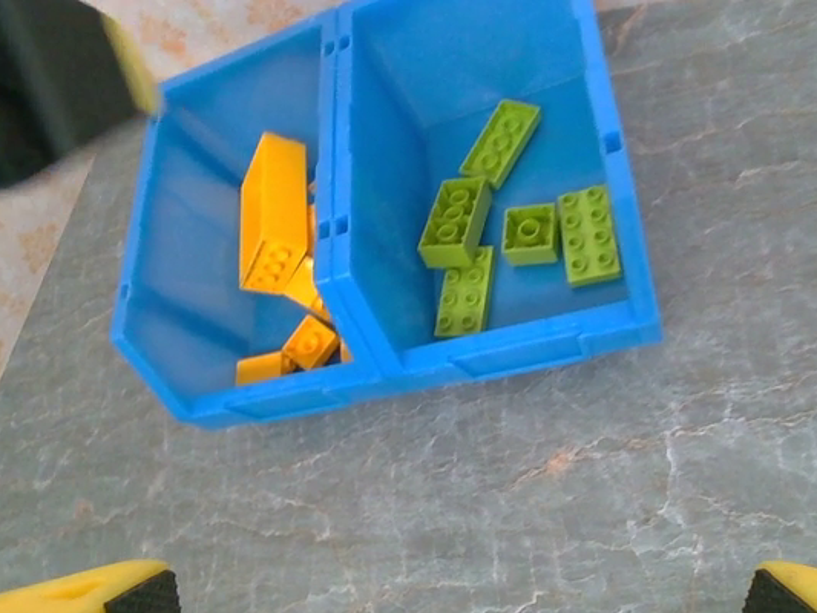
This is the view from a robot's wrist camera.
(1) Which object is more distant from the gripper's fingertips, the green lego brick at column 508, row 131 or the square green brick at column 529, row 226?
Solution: green lego brick
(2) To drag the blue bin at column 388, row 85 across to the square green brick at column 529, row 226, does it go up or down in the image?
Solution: down
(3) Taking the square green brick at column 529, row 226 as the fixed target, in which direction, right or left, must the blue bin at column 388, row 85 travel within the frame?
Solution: right
